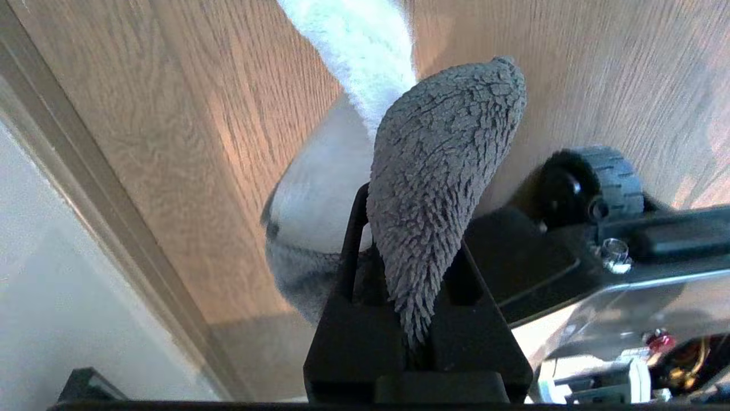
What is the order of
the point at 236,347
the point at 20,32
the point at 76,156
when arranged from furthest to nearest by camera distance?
the point at 236,347, the point at 76,156, the point at 20,32

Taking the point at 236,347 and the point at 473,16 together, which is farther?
the point at 236,347

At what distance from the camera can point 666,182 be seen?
1.829 feet

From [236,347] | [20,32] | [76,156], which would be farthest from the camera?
[236,347]

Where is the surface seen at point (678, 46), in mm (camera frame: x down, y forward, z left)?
(-196, 429, -370)

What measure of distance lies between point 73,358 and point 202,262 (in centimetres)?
19.7

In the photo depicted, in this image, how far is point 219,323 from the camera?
70.1cm

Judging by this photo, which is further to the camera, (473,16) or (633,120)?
(633,120)

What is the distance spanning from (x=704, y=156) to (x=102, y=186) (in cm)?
83.5

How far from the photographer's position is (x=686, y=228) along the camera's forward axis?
0.376 metres

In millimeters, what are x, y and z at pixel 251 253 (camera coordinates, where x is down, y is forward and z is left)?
(65, 587, 178)

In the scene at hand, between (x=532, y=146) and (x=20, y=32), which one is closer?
(x=20, y=32)

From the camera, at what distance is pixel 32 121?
390 millimetres

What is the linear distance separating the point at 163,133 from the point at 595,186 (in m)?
0.517

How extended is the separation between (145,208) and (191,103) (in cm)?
18.5

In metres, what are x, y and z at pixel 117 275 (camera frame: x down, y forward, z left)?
(0.090, 0.528, 0.354)

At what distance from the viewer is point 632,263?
0.370m

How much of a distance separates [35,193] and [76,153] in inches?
2.39

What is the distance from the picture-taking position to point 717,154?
0.535 m

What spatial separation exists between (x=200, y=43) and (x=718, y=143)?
2.280ft

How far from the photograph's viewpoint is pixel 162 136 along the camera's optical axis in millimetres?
440

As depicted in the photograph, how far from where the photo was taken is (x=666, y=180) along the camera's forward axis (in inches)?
21.83

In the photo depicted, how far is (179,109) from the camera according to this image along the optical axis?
0.419 metres
